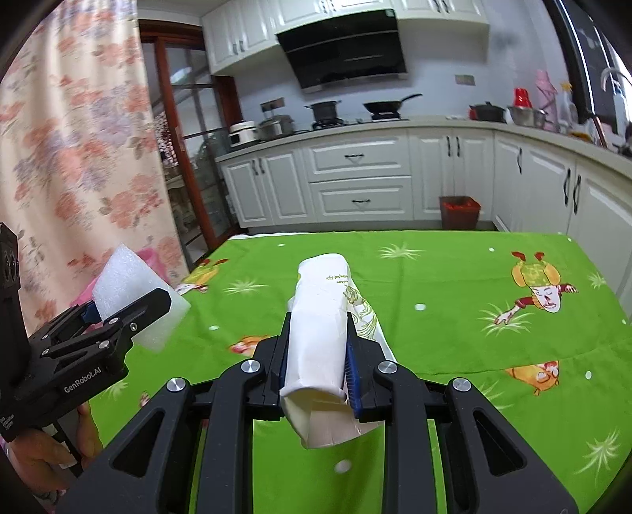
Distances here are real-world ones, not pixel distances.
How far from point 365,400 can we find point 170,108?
83.70 inches

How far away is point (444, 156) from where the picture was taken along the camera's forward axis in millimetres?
1293

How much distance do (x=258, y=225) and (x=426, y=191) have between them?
1399 millimetres

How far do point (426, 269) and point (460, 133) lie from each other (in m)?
1.377

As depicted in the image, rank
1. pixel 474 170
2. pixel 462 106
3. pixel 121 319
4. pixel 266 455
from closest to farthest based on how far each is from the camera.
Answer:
1. pixel 121 319
2. pixel 266 455
3. pixel 474 170
4. pixel 462 106

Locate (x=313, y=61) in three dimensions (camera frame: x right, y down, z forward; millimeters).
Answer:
(-31, -1581, 1448)

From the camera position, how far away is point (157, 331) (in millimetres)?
149

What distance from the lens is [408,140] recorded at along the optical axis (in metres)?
1.329

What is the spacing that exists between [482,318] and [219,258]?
19.56 inches

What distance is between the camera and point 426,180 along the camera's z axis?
142.5 centimetres

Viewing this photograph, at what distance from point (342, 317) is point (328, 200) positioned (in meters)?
1.719

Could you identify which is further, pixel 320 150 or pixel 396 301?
pixel 320 150

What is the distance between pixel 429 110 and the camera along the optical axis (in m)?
1.557

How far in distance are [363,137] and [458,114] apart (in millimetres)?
947

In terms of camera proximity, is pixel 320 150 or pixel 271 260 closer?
pixel 271 260

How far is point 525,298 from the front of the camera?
228 mm

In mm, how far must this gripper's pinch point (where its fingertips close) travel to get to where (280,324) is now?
183

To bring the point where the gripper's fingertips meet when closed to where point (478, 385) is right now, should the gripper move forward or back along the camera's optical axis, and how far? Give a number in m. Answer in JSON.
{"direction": "forward", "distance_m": 0.037}

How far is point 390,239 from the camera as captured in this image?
42.0cm

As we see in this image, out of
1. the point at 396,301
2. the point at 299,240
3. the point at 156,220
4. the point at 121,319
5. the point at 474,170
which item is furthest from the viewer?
the point at 474,170

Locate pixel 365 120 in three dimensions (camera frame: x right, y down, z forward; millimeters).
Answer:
(341, -996, 1493)

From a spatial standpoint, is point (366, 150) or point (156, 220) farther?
point (366, 150)

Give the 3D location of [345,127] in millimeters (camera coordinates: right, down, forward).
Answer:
(180, -865, 1406)

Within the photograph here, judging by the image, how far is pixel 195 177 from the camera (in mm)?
1875

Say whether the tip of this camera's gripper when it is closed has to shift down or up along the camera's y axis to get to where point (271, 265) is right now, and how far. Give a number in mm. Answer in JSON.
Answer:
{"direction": "up", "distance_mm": 29}

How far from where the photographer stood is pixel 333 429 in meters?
0.083

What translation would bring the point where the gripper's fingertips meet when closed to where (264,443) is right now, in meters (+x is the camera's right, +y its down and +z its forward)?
(-0.048, 0.125, 0.039)
